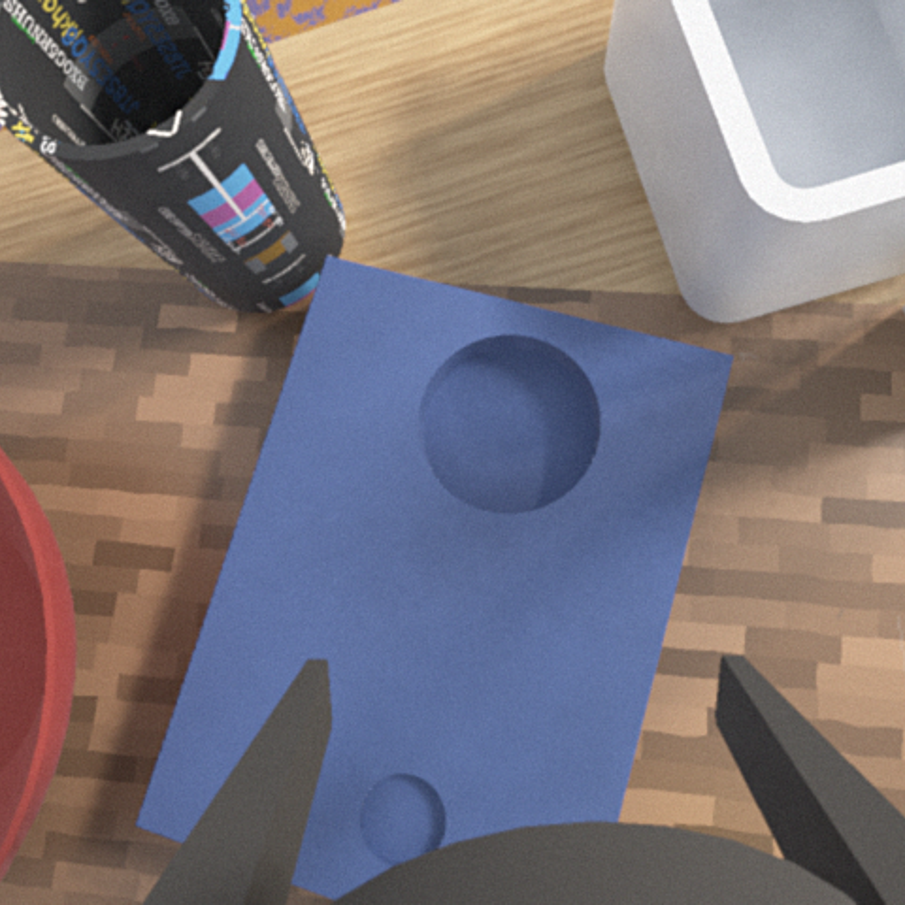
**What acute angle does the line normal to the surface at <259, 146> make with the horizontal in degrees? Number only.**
0

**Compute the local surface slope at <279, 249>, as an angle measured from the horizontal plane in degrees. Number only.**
89

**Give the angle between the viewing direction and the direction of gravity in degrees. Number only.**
11

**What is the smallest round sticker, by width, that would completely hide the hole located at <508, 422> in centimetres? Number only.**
5

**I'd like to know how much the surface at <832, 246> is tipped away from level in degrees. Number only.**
90

